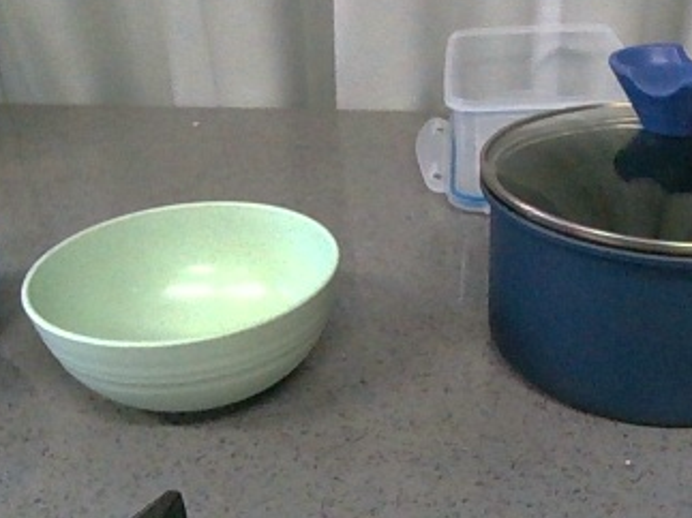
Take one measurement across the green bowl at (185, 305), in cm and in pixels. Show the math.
Real span ~ 12.6 cm
Edges: (24, 306), (331, 306)
Span in the image = 331 - 24 = 307 px
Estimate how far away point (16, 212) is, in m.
0.569
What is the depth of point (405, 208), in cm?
57.4
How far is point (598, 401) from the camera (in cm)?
36.9
